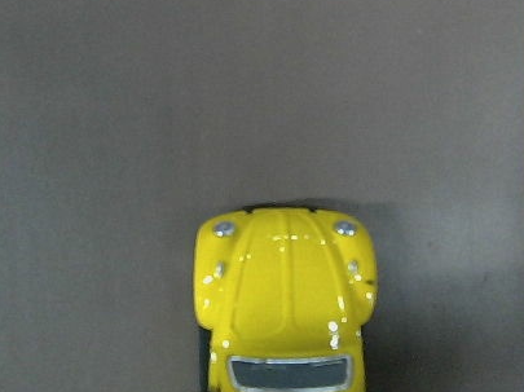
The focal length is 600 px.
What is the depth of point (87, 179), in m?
0.173
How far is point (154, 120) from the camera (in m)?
0.172
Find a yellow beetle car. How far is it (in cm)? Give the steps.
Pixel: (286, 276)
Endpoints: (208, 362), (362, 362)
Size in pixels = 362 − 208 = 154 px
Real size ≈ 3.7 cm
Depth = focal length × real size ÷ size in pixels = 600 × 3.7 ÷ 154 = 14.4 cm
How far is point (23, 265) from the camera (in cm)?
17.4
